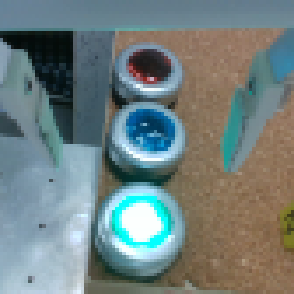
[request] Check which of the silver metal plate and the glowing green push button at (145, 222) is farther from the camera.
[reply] Of the silver metal plate and the glowing green push button at (145, 222), the one farther from the camera is the silver metal plate.
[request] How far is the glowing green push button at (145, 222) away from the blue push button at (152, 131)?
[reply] In the real scene, the glowing green push button at (145, 222) and the blue push button at (152, 131) are separated by 8.0 cm, point to point.
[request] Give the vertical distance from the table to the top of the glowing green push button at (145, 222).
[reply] The top of the glowing green push button at (145, 222) is 3.8 cm above the table.
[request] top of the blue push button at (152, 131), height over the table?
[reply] Measured up from the table, the highest point of the blue push button at (152, 131) is at 4.3 cm.
